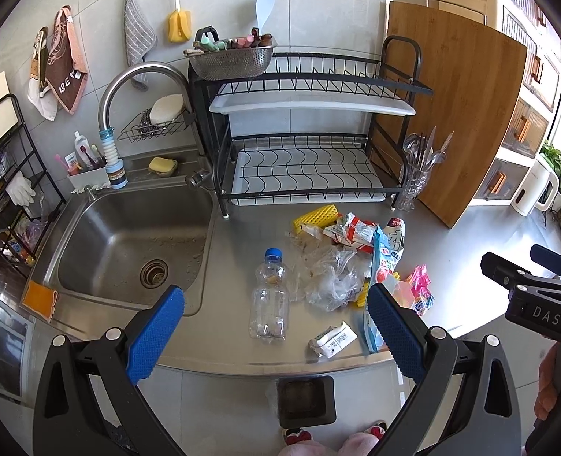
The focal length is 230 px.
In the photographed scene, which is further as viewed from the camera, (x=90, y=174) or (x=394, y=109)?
(x=90, y=174)

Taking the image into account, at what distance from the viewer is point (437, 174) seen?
1.444 feet

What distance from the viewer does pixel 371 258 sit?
0.380m

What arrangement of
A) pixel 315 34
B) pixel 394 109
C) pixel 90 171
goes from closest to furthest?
pixel 394 109 → pixel 315 34 → pixel 90 171

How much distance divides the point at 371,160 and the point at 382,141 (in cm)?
8.5

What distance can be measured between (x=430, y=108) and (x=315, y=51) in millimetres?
305

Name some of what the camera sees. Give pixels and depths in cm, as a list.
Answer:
- small flattened white carton [334, 340]: 25.2 cm
- blue cap [273, 254]: 38.6 cm

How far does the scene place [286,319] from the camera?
0.338 meters

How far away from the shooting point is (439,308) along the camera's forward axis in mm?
338

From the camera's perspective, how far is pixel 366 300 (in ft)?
1.135

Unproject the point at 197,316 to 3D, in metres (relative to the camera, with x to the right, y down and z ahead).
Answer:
(-0.144, 0.155, 0.353)

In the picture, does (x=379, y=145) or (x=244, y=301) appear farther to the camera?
(x=379, y=145)

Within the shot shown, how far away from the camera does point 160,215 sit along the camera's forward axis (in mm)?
687

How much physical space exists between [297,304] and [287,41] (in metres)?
0.574

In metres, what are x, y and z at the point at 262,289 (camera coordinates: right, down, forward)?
(-0.030, 0.105, 0.372)

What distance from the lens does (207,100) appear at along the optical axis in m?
0.328

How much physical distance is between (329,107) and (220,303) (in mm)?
374

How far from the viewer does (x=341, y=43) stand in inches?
15.82
